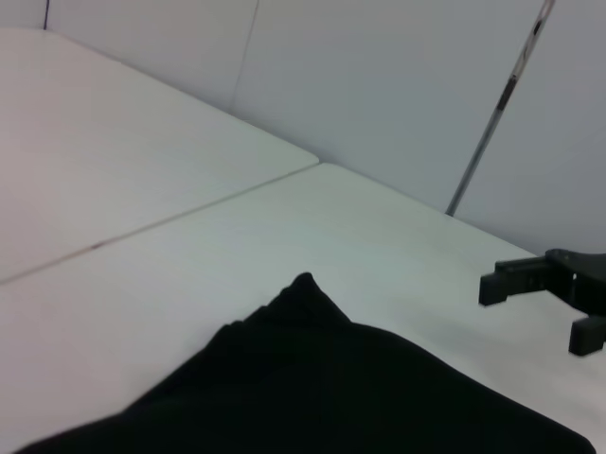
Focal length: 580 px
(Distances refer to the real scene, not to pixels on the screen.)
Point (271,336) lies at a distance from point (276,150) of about 18.6 inches.
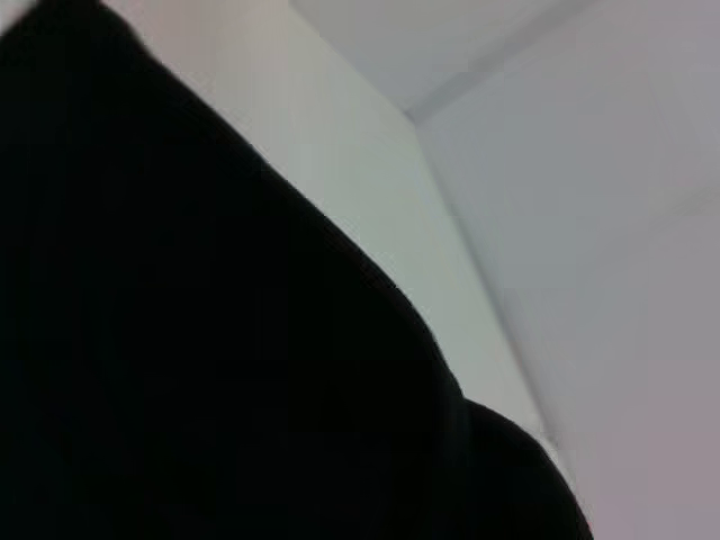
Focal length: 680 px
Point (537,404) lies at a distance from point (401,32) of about 21.8 inches.
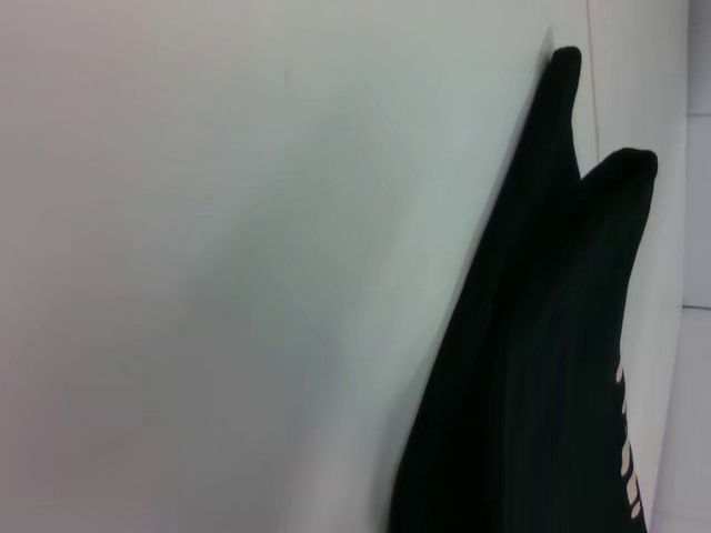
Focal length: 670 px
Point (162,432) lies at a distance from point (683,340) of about 48.1 inches.
